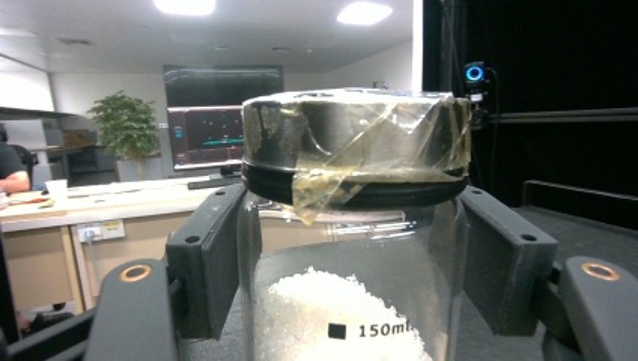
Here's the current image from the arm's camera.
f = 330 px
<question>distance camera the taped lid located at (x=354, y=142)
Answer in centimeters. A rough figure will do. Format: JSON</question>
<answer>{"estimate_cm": 7}</answer>
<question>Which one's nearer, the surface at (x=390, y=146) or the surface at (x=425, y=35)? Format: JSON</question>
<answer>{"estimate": "surface at (x=390, y=146)"}</answer>
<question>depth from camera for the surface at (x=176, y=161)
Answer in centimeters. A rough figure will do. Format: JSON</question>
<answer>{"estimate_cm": 163}</answer>
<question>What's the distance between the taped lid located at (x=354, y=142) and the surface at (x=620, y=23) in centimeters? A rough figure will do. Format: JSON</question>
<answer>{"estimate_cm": 116}</answer>
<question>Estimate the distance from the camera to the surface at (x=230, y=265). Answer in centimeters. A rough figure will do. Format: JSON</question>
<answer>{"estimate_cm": 9}</answer>
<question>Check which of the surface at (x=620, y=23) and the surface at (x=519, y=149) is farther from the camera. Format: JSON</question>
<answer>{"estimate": "surface at (x=519, y=149)"}</answer>
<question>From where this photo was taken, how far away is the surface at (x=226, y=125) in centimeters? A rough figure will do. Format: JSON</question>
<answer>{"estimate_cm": 167}</answer>
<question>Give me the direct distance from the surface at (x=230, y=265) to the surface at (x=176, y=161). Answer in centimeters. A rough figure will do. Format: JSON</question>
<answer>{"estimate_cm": 169}</answer>
